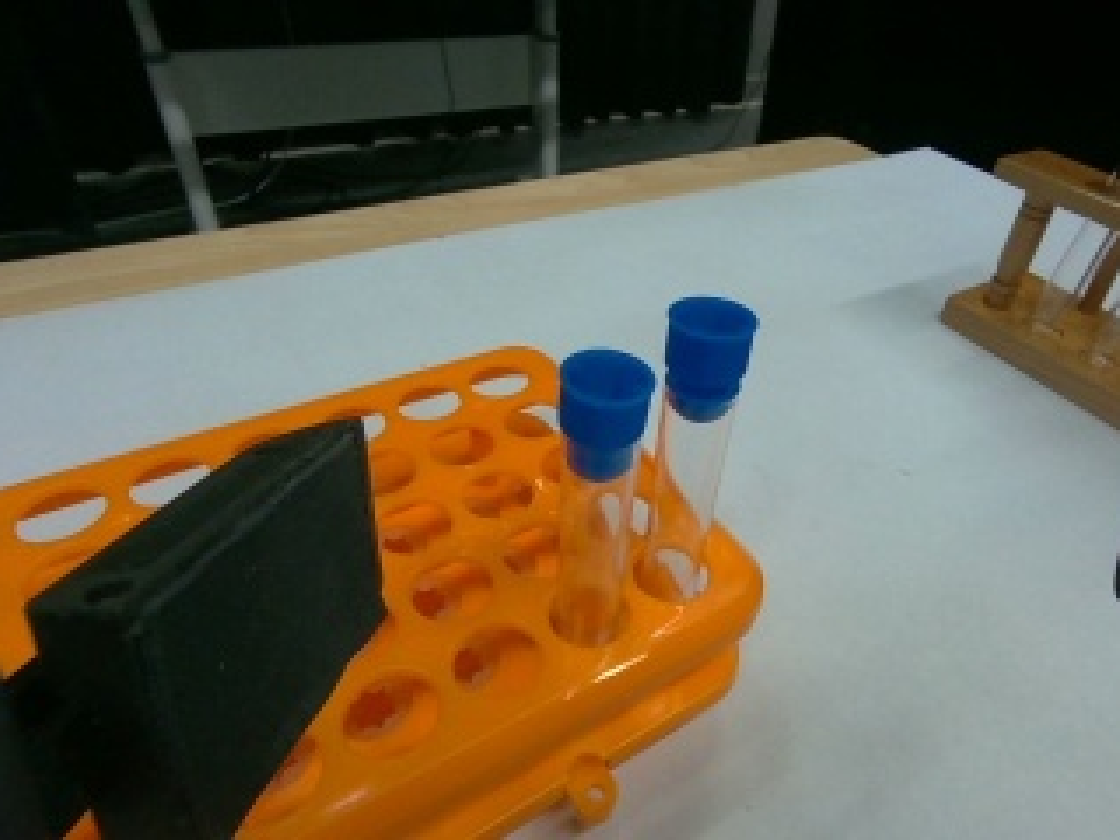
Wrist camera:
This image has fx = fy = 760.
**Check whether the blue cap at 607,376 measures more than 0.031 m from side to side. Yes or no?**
no

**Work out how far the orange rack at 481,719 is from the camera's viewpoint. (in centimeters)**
Roughly 14.8 cm from the viewpoint.

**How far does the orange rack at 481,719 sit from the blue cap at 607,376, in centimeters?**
7.3 cm

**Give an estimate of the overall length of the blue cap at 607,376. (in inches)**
Approximately 0.9 in.

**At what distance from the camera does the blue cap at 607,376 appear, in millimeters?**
The depth is 130 mm.

